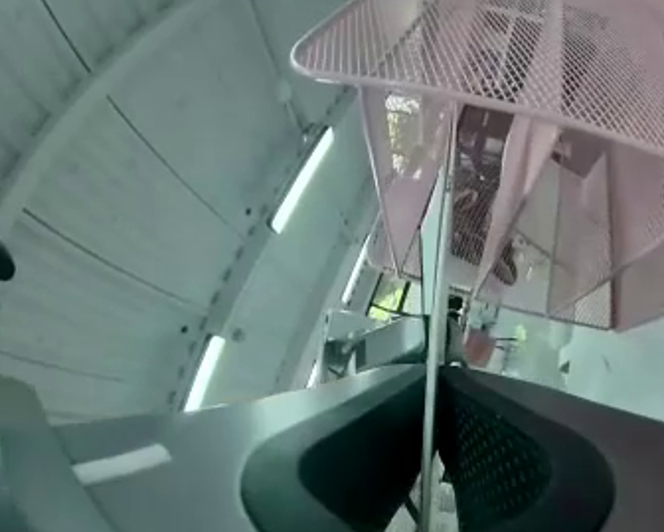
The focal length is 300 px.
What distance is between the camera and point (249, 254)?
298.8cm

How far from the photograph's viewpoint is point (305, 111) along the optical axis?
3057 mm

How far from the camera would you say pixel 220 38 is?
185.9 cm

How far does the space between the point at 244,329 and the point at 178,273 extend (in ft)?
3.937

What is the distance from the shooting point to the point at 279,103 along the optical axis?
268.5cm

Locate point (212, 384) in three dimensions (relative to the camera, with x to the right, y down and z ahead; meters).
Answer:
(-1.273, 1.216, 3.189)

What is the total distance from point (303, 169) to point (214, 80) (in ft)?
3.540

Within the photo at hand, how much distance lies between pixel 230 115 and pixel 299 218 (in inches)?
63.78

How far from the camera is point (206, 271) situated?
2709mm

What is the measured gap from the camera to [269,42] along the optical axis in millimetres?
2225

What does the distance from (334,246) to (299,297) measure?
3.391 feet

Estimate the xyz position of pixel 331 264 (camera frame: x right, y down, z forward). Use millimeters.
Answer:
(-20, -29, 4782)

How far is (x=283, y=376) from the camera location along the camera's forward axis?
4.460 m

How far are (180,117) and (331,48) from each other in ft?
7.506

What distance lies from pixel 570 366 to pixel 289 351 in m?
4.205

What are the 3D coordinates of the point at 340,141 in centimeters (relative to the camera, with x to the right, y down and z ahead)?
(5.7, -165.2, 387.9)

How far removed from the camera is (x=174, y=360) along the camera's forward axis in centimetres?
264.4

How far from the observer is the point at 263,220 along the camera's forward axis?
3.109 meters
